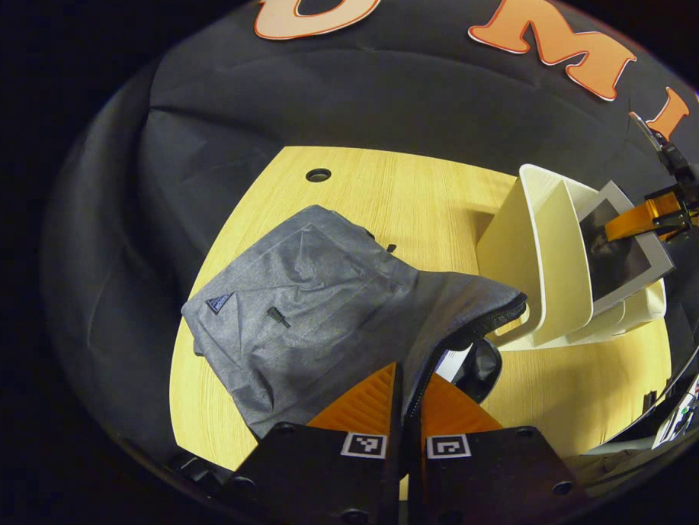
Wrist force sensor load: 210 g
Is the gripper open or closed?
The gripper is nearly closed, with only a narrow gap between its fingers.

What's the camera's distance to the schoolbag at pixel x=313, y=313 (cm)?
30.5 centimeters

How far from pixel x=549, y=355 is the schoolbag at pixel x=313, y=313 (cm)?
38.1 centimeters

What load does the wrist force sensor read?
210 g.

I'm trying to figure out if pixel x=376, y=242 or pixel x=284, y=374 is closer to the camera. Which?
pixel x=284, y=374

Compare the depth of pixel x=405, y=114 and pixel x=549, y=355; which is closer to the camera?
pixel x=549, y=355

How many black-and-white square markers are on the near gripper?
Two markers.

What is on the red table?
The table isn't red; it's light wood-coloured.

